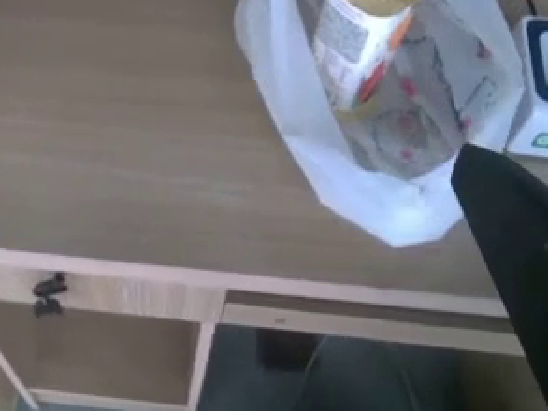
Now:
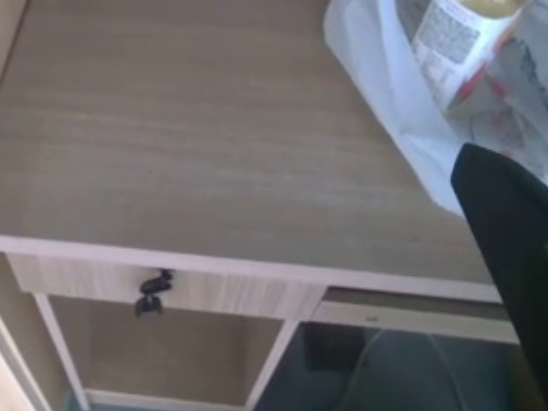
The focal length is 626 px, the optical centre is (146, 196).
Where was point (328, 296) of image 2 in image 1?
[230, 298]
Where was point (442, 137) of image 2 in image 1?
[328, 137]
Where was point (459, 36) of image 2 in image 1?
[351, 34]
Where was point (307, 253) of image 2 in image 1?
[195, 255]
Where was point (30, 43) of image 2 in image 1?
out of view
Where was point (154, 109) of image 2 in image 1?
[55, 108]
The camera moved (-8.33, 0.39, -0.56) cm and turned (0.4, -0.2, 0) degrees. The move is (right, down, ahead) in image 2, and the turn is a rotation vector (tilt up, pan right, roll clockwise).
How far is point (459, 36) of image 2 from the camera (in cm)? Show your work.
In image 1: (351, 34)
Lens distortion: small
Without the rotation = (351, 34) rotated by (-0.4, 0.2, 0) degrees = (353, 38)
Shift in x = 353 - 459 = -106 px
Pixels from centre = 353 - 146 = 207 px
Depth = (focal length * move right - pixels from centre * move ahead) / shift = (626 * (-8.33) - 207 * (-0.56)) / (-106) = (-5214.58 - (-115.92)) / (-106) = -5098.66 / (-106) = 48.1 cm
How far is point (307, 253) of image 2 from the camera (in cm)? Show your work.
In image 1: (195, 255)
Lens distortion: small
Without the rotation = (195, 255) rotated by (-0.4, 0.2, 0) degrees = (197, 259)
Shift in x = 197 - 307 = -110 px
Pixels from centre = 197 - 146 = 51 px
Depth = (focal length * move right - pixels from centre * move ahead) / shift = (626 * (-8.33) - 51 * (-0.56)) / (-110) = (-5214.58 - (-28.56)) / (-110) = -5186.02 / (-110) = 47.1 cm
